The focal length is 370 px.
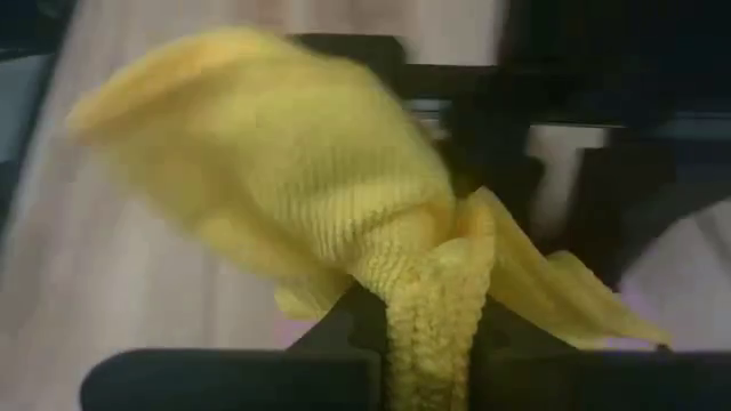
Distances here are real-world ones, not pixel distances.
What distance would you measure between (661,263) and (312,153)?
0.16 m

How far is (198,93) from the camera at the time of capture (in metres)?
0.09

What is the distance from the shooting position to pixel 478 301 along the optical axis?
0.07m

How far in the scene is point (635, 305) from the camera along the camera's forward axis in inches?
5.95

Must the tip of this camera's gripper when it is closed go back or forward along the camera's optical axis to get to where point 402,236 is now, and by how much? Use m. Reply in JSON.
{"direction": "back", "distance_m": 0.029}

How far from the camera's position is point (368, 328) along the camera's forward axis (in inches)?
2.55

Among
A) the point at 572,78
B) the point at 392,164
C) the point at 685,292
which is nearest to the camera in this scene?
the point at 392,164

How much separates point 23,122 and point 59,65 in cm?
5.7

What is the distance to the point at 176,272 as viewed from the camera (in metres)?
0.20

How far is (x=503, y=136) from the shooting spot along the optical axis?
0.399 ft

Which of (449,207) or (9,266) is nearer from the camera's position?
(449,207)

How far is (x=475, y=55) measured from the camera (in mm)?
222

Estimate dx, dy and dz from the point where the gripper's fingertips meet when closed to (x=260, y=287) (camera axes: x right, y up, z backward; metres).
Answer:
(-0.064, -0.021, -0.076)

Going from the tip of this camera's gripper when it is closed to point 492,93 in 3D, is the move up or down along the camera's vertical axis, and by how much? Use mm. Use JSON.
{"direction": "up", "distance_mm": 55}

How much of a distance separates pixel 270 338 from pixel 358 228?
11.6 centimetres

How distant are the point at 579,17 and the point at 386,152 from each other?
66 millimetres

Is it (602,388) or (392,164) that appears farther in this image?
(392,164)

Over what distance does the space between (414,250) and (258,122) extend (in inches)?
1.85

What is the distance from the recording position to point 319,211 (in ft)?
0.28

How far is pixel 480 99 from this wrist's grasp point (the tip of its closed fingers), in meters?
0.06

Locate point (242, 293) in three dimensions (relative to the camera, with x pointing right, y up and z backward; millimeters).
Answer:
(-62, -43, -186)

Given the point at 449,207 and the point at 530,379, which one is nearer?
the point at 530,379

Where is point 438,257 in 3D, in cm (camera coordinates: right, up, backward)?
(1.4, -1.0, -7.6)

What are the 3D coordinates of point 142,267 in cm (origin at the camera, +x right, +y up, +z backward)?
(-12.4, -3.3, -20.3)

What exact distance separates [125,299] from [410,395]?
19.1 centimetres

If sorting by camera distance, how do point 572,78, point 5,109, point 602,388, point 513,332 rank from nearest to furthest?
1. point 602,388
2. point 513,332
3. point 572,78
4. point 5,109

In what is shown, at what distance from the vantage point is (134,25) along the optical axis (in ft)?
0.99
